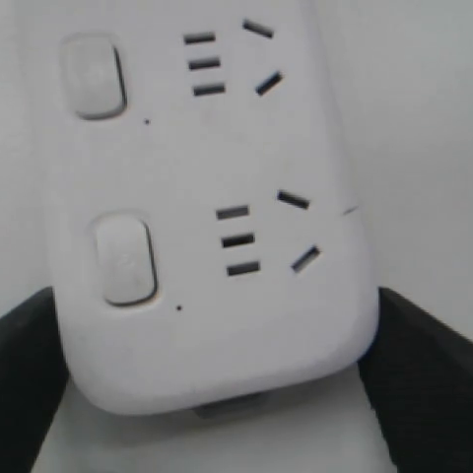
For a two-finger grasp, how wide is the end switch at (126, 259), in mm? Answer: About 11 millimeters
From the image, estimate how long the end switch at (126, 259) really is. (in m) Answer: About 0.019 meters
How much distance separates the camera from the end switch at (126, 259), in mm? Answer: About 102 millimeters
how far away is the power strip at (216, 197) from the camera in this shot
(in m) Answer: About 0.107 meters
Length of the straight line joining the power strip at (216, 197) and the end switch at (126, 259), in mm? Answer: About 24 millimeters
